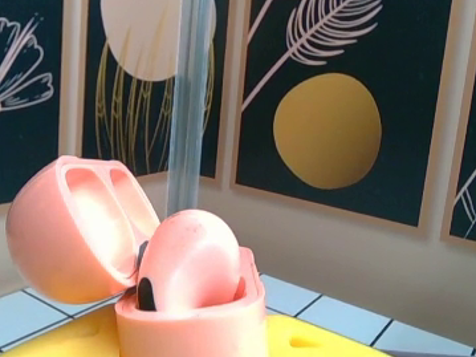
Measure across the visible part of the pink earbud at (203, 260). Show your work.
Real span: about 1.4 cm
Endpoints: (139, 260), (239, 260)
Span in the image = 239 - 139 = 100 px
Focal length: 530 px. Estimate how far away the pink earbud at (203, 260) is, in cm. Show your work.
Distance from the camera = focal length * real span / span in the image = 530 * 1.4 / 100 = 7.4 cm
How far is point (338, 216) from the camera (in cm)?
81.1
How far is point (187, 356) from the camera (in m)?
0.063
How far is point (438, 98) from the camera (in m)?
0.710
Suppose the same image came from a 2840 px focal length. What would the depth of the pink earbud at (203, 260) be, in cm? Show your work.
Distance from the camera = focal length * real span / span in the image = 2840 * 1.4 / 100 = 39.8 cm
